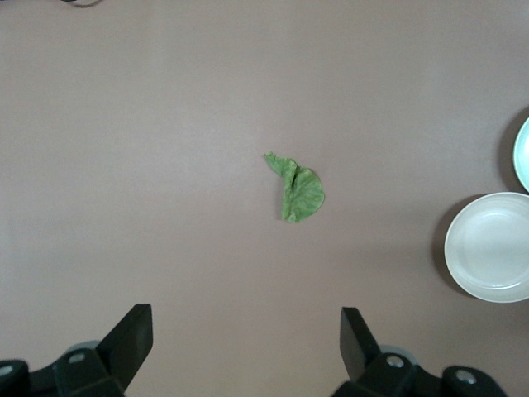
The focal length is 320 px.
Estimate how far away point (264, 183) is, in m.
0.622
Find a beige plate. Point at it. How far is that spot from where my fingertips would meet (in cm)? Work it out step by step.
Where the fingertips would meet: at (246, 323), depth ≈ 16.4 cm
Beige plate: at (492, 246), depth ≈ 57.4 cm
Ahead = object depth − fingertip depth = 57.4 − 16.4 = 41.0 cm
Right of the fingertips ≈ 41.8 cm
Down from the fingertips ≈ 1.9 cm
Total distance = √(ahead² + right² + down²) = √(41.0² + 41.8² + 1.9²) = 58.6 cm
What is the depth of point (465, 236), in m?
0.578
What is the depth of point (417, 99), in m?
0.577
